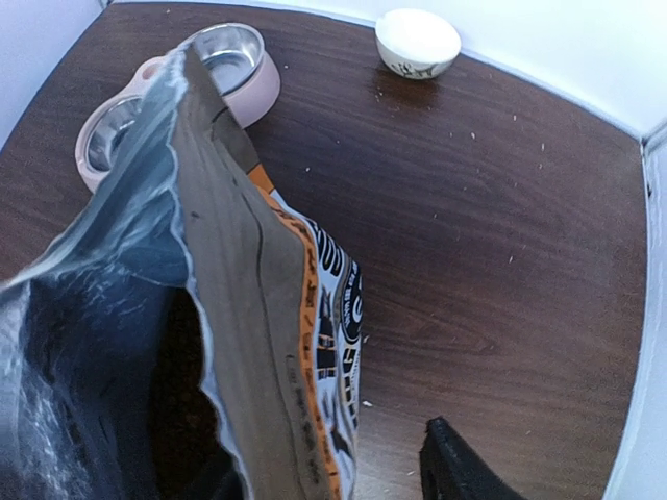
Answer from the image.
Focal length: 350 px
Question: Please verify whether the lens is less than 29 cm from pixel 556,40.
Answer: No

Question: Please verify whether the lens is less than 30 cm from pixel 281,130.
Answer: No

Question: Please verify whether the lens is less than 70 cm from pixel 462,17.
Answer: Yes

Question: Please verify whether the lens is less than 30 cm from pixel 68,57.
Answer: No

